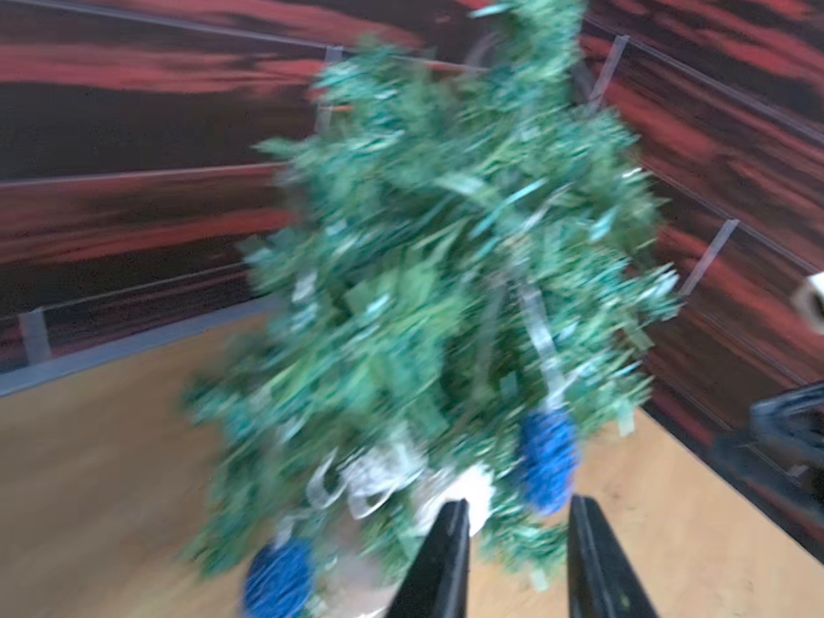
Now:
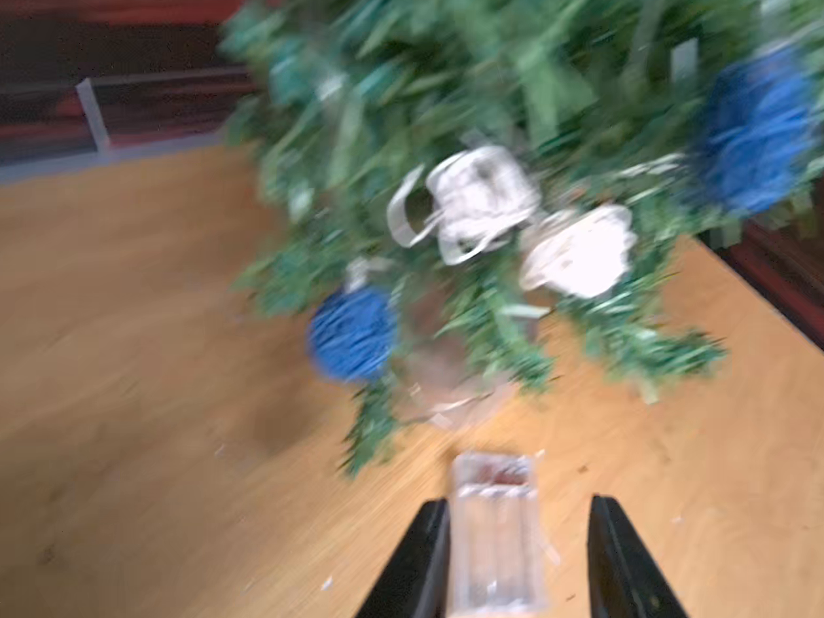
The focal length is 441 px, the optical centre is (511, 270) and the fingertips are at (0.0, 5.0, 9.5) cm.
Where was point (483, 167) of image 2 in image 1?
[383, 448]
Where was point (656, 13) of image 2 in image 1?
[491, 342]
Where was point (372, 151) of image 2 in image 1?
[297, 449]
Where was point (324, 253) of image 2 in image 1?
[257, 513]
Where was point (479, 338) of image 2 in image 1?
[391, 557]
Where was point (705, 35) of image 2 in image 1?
[521, 368]
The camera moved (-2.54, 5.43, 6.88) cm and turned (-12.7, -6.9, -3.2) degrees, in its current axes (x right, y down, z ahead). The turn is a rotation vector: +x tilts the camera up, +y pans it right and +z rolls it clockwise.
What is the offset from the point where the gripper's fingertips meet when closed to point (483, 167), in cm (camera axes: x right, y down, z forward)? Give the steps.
Match in image 1: (383, 448)
Lens distortion: small, but non-square pixels can throw off triangulation
Estimated depth ~ 13.3 cm
Right of the camera ~ -0.8 cm
Down from the camera ~ -2.9 cm
From the fingertips = (right, down, depth) - fingertips = (-0.8, -2.9, 13.3) - (0.0, 5.0, 9.5) = (-0.8, -7.9, 3.8) cm
Would the fingertips close on that exact spot? no
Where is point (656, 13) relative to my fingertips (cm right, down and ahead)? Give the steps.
Match in image 1: (491, 342)
Lens distortion: small, but non-square pixels can throw off triangulation
Estimated depth ~ 11.2 cm
Right of the camera ~ 3.7 cm
Down from the camera ~ -6.1 cm
From the fingertips = (right, down, depth) - fingertips = (3.7, -6.1, 11.2) - (0.0, 5.0, 9.5) = (3.7, -11.1, 1.7) cm
Would the fingertips close on that exact spot? no
